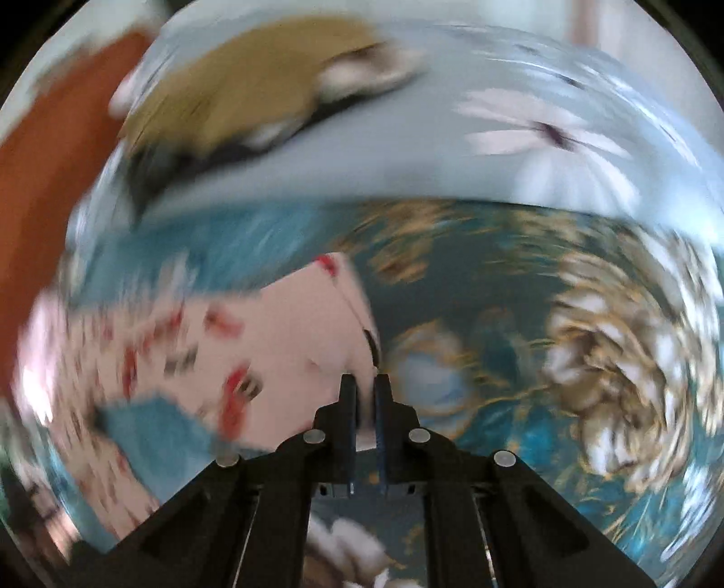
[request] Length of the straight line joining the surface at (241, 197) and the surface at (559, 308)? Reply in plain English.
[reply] From the surface at (241, 197) to the surface at (559, 308) it is 329 mm.
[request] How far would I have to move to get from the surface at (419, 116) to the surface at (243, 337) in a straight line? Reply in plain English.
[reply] The surface at (243, 337) lies at a distance from the surface at (419, 116) of about 251 mm.
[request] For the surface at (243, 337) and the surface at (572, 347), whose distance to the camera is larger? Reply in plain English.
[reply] From the camera's viewpoint, the farther of the surface at (243, 337) and the surface at (572, 347) is the surface at (243, 337).
